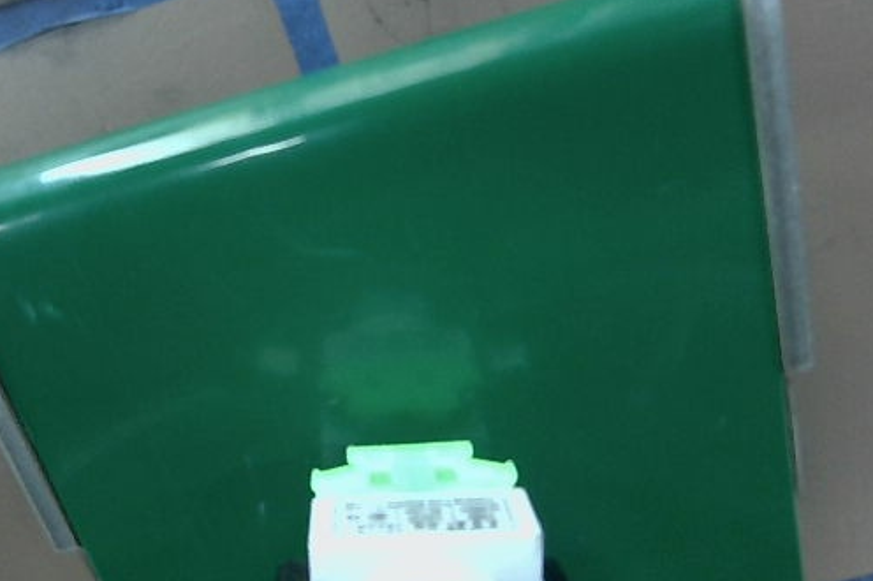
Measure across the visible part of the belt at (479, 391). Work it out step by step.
Physical span ~ 15.9 cm
Edge pixels: (43, 522), (805, 294)
Span in the image = sqrt((805 - 43)**2 + (522 - 294)**2) = 795 px
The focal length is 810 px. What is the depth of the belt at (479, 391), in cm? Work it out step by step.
Depth = focal length * physical span / span in the image = 810 * 15.9 / 795 = 16.2 cm
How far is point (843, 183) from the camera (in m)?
0.220
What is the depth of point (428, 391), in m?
0.162
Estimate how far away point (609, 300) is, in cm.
15.6
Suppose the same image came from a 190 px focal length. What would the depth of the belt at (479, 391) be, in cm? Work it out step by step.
Depth = focal length * physical span / span in the image = 190 * 15.9 / 795 = 3.8 cm
